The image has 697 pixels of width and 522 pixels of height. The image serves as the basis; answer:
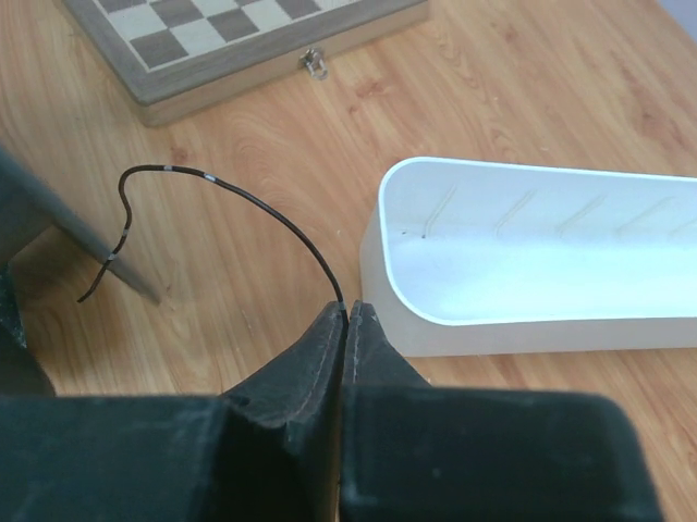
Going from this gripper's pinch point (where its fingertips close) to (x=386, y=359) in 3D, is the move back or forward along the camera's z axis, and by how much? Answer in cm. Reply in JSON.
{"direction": "back", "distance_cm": 5.4}

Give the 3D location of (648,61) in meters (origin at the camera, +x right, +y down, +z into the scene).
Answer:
(0.326, -0.217, 0.492)

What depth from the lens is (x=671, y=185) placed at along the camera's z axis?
1.016 feet

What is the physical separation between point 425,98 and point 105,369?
1.048 ft

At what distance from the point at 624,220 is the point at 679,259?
0.251 ft

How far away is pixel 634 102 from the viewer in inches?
18.01

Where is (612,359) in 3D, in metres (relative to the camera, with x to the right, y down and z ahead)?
(0.190, 0.071, 0.329)

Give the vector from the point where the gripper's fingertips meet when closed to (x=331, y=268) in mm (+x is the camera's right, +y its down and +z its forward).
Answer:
(-10, -12, 170)

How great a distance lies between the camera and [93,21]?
340 mm

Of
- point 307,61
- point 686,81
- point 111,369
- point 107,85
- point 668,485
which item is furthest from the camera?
point 686,81

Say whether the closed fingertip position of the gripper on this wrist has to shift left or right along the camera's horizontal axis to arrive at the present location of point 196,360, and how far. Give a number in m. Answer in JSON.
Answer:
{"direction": "left", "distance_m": 0.088}

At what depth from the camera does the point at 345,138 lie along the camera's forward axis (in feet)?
1.212

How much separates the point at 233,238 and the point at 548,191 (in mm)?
212

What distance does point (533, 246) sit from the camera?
1.165 feet

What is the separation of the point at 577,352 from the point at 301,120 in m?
0.270

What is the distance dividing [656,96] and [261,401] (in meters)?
0.551

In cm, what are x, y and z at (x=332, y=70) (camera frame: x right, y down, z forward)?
(-1.3, -16.3, 39.8)

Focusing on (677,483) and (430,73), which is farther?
(430,73)

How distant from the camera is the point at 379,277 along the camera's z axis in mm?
253

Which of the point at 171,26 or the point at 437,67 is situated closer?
the point at 171,26

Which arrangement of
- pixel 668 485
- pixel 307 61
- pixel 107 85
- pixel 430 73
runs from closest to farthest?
pixel 668 485, pixel 107 85, pixel 307 61, pixel 430 73

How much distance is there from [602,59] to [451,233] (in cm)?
30.2

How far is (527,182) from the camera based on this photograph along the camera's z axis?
29.4 centimetres

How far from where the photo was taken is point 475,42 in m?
0.450

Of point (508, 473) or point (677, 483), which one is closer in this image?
point (508, 473)

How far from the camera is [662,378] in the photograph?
330mm

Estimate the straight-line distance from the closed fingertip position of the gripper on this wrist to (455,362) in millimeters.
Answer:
180
